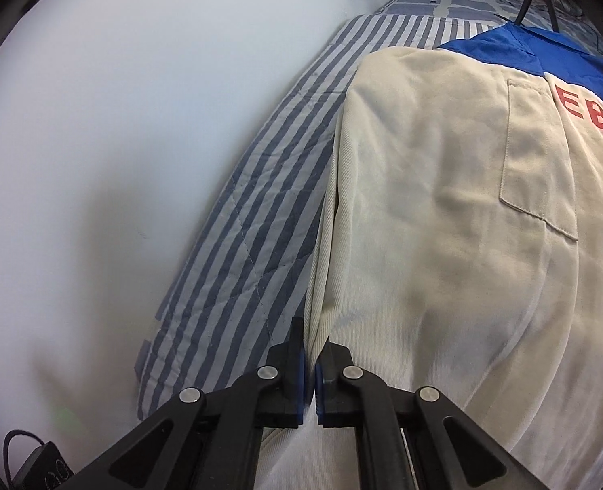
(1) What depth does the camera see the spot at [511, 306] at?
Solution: about 5.0 inches
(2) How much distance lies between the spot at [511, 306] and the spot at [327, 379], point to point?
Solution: about 5.9 inches
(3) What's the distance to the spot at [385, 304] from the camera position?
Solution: about 6.6 inches
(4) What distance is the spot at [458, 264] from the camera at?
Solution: about 6.2 inches
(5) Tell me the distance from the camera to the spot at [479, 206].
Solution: about 6.4 inches
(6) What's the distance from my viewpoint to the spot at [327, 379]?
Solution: about 3.0 inches
